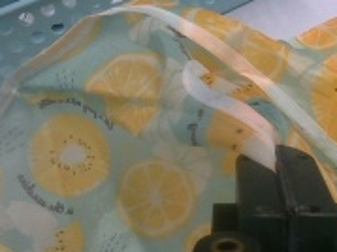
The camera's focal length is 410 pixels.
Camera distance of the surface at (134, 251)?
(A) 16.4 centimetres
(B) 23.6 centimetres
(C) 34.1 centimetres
(B) 23.6 centimetres
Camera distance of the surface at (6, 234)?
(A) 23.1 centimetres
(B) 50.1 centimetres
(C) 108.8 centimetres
(A) 23.1 centimetres
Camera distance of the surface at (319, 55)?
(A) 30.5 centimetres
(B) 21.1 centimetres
(A) 30.5 centimetres
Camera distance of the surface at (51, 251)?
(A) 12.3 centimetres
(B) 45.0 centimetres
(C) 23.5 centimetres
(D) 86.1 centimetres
(C) 23.5 centimetres
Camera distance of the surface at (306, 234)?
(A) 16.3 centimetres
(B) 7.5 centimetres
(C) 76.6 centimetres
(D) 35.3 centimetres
(B) 7.5 centimetres
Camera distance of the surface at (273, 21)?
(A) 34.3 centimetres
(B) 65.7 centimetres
(A) 34.3 centimetres
